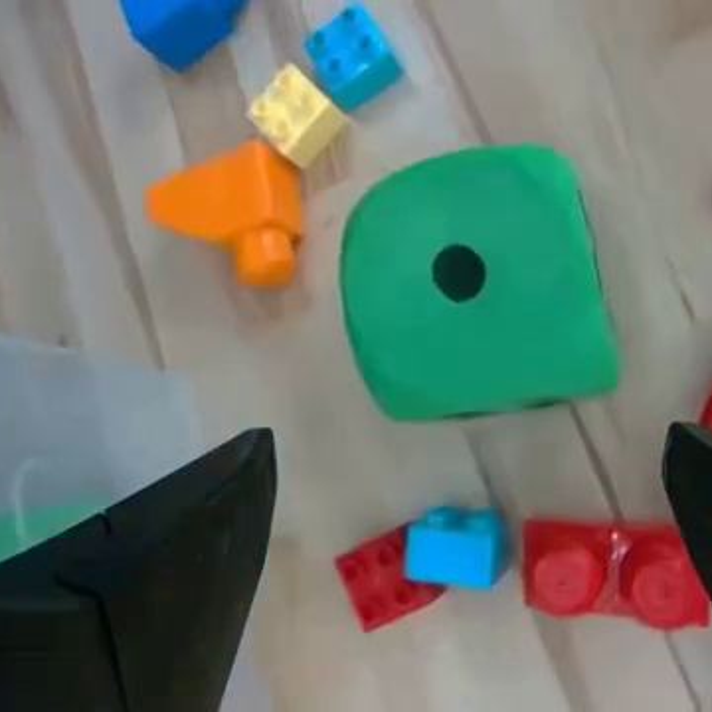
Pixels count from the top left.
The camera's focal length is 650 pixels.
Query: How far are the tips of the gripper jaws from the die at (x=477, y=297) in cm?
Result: 8.7 centimeters
